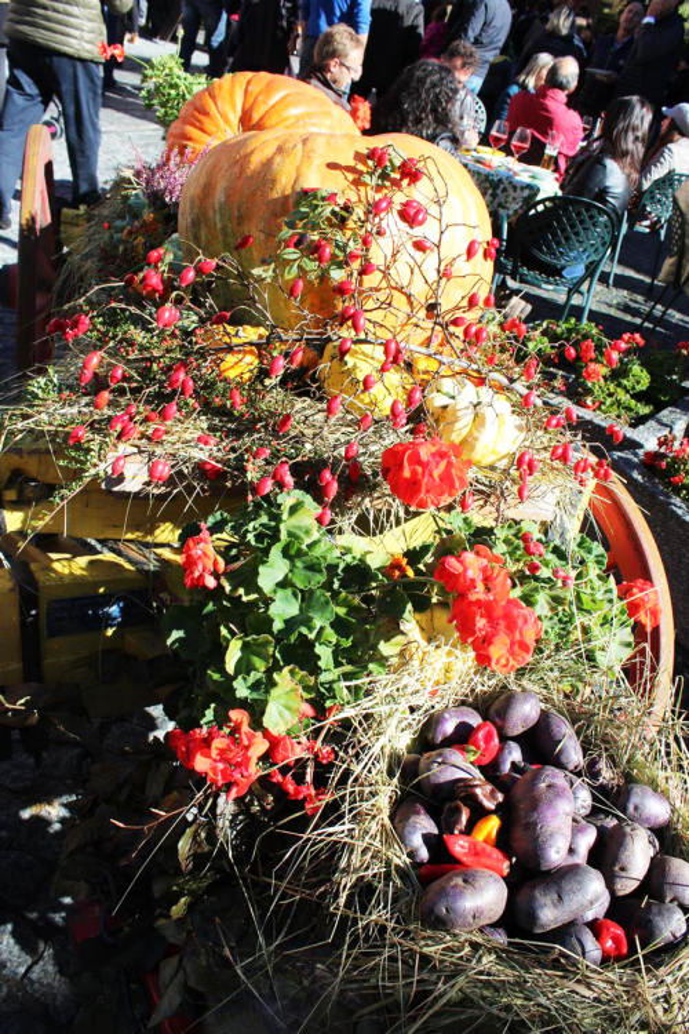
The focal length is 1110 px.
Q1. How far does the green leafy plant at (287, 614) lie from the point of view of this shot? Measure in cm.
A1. 127.4

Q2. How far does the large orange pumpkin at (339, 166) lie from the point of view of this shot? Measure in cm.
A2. 172.1

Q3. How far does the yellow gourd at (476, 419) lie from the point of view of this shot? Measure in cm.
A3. 156.7

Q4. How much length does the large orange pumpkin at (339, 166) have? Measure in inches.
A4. 20.1

